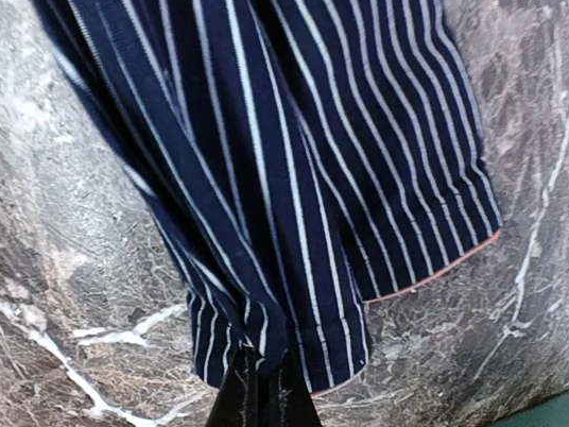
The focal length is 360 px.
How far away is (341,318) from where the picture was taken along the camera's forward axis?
104mm

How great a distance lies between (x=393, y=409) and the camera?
19.6cm

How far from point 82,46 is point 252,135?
5.1 centimetres

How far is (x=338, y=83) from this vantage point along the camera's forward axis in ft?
0.328

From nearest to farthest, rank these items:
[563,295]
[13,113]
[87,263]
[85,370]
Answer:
[13,113] → [87,263] → [85,370] → [563,295]

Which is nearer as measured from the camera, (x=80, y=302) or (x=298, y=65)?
(x=298, y=65)

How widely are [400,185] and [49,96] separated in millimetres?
114

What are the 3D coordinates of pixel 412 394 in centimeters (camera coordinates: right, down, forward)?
(7.9, 11.0, 19.4)

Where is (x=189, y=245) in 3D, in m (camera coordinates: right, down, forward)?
(-0.025, 0.009, 0.095)

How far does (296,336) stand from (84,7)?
4.21 inches

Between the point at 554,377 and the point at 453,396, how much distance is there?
16.3 centimetres

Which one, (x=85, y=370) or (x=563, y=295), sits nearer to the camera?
(x=85, y=370)

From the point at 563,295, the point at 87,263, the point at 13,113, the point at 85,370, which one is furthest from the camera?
the point at 563,295

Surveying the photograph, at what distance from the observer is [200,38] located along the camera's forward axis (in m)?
0.082

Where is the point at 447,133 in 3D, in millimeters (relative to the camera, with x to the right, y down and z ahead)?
(57, -27, 115)

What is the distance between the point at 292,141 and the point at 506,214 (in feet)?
0.386

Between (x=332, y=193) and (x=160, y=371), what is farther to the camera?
(x=160, y=371)

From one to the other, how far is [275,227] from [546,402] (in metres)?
0.388

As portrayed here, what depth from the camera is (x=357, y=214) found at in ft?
0.381

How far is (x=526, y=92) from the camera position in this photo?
0.409 ft

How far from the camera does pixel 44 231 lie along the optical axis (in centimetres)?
10.5

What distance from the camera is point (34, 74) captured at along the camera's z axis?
0.084 meters

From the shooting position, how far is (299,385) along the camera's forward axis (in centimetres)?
8.2
